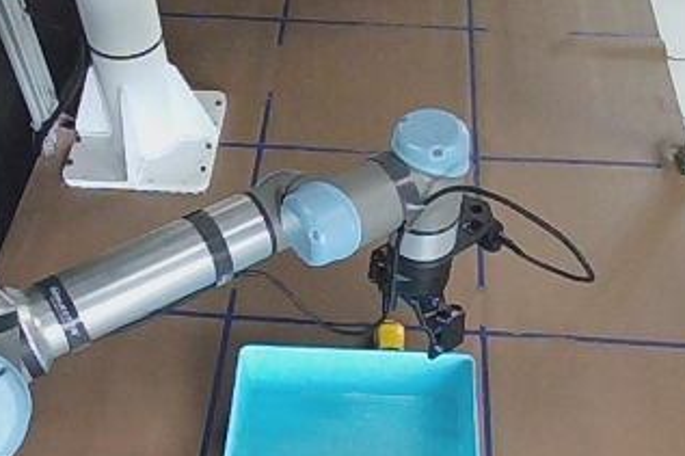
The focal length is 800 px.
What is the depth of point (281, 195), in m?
0.837
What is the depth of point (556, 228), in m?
1.360
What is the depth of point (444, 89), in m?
1.577
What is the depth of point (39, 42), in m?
1.335
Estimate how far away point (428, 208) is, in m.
0.785
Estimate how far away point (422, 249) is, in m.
0.850
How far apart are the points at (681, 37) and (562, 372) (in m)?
1.101
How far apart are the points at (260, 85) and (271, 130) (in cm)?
13.6
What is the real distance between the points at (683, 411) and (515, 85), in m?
0.763
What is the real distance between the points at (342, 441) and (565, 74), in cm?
95.8
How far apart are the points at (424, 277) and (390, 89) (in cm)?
81.5
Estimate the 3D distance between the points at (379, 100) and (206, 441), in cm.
79.7
